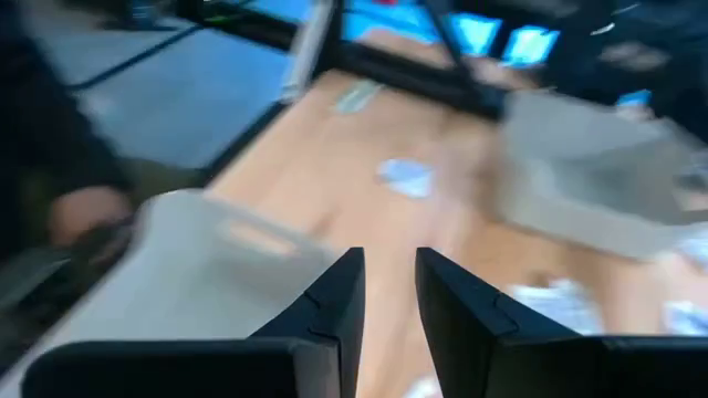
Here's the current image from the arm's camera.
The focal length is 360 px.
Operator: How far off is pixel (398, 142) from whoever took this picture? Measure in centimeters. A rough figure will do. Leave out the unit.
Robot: 44
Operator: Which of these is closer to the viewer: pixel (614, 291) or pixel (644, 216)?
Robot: pixel (614, 291)
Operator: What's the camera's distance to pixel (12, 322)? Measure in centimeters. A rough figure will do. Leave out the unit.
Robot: 22
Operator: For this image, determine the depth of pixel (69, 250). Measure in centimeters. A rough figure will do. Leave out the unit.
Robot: 24
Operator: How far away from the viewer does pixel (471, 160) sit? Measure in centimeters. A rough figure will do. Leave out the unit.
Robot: 43
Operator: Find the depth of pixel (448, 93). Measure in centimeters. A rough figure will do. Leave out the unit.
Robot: 50
